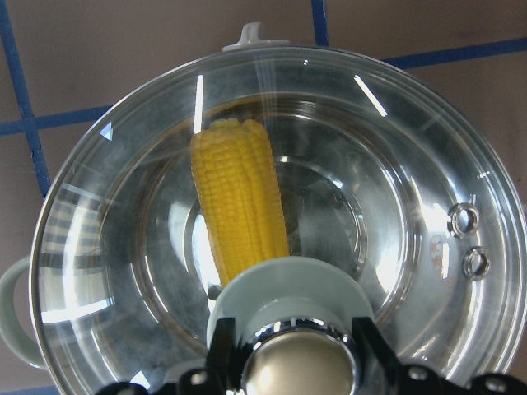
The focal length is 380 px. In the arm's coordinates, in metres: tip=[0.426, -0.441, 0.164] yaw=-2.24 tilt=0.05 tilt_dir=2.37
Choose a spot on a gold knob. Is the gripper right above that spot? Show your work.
Gold knob: at (301, 366)
Going straight down, the gripper lands at: (294, 337)
Error right in the image ≈ 0.000 m
Error up in the image ≈ 0.004 m
Image right, in the arm's axes = (cos(yaw), sin(yaw)) = (cos(-2.24), sin(-2.24)) = (-0.620, -0.784)
Image up, in the arm's axes = (-sin(yaw), cos(yaw)) = (0.784, -0.620)
Move = error right × image right + error up × image up = 0.000 × (-0.620, -0.784) + 0.004 × (0.784, -0.620) = (0.003, -0.002) m
Goal = tip + move = (0.426, -0.441) + (0.003, -0.002) = (0.429, -0.443) m
Length of the move = √(0.003² + (-0.002)²) = 0.004 m
Lined up (within 0.02 m)? 0.004 < 0.02, so yes
